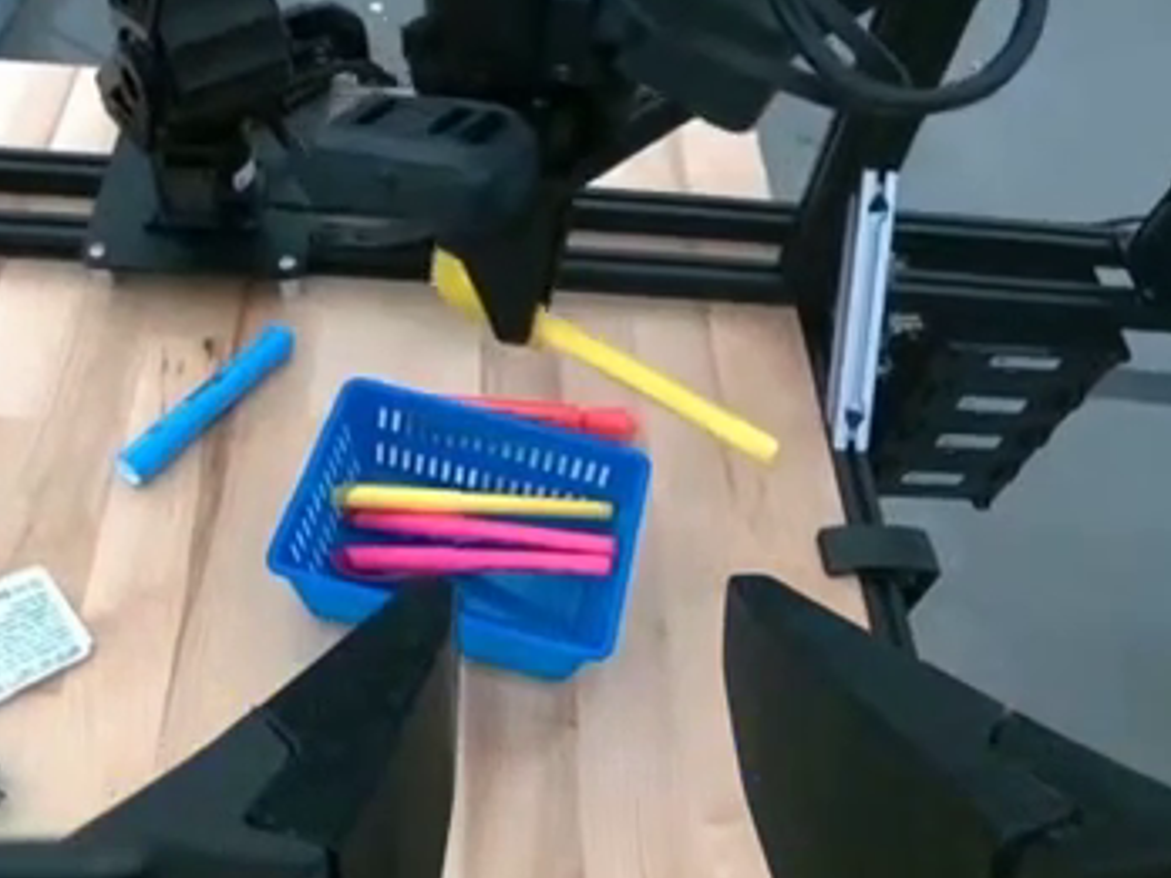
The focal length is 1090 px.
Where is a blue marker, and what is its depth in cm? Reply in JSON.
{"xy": [264, 354], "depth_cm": 58.6}
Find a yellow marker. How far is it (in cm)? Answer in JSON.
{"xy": [563, 334], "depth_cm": 42.9}
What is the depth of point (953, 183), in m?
2.121
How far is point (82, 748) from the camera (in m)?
0.466
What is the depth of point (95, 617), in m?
0.503
